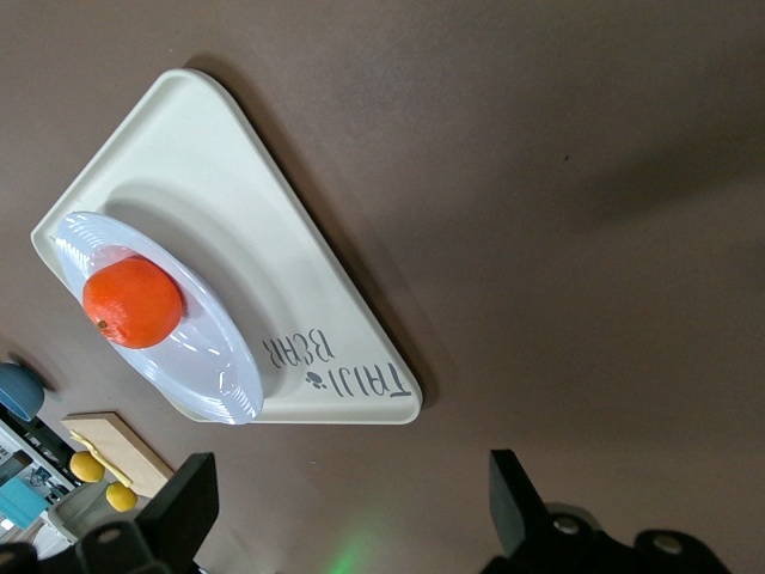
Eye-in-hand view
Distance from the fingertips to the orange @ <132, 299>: 272 mm.
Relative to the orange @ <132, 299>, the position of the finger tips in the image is lower.
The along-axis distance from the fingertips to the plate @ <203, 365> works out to 278 mm.
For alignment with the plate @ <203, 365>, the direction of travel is left.
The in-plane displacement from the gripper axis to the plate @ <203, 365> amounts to 161 mm left and 46 mm down.
